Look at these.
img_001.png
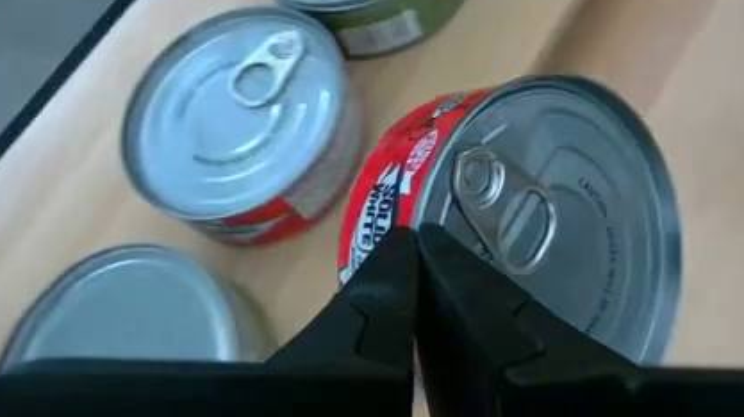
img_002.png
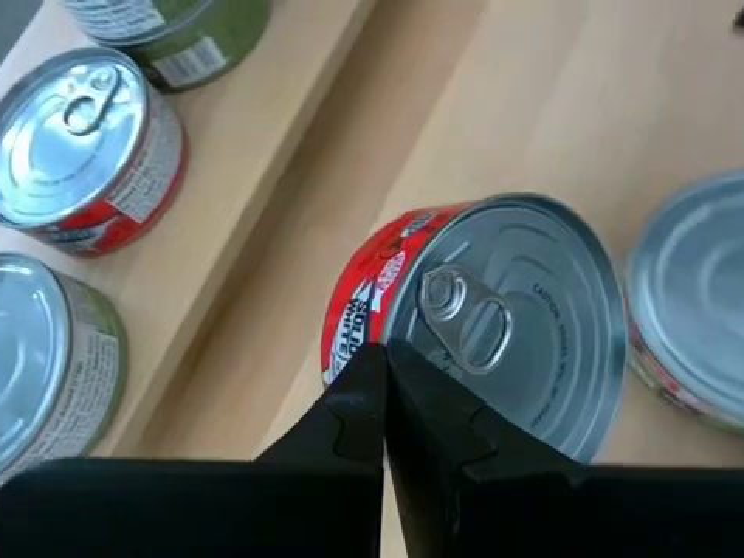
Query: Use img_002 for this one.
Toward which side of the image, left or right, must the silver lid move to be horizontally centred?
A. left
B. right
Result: A
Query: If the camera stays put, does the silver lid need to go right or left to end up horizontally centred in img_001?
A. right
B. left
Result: A
